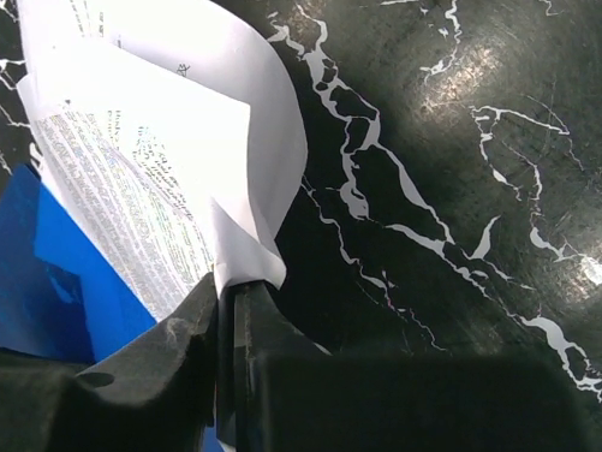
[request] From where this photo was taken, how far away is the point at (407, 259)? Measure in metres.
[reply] ~0.266m
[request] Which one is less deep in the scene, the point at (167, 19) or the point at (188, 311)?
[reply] the point at (188, 311)
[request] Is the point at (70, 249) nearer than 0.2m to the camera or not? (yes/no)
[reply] no
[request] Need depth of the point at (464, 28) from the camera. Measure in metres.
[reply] ~0.240m
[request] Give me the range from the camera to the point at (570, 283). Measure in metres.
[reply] ~0.241m
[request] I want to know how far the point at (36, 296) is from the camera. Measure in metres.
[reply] ~0.367m
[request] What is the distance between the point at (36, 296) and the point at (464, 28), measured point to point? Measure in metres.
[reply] ~0.328m
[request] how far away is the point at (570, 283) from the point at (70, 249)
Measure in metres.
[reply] ~0.296m
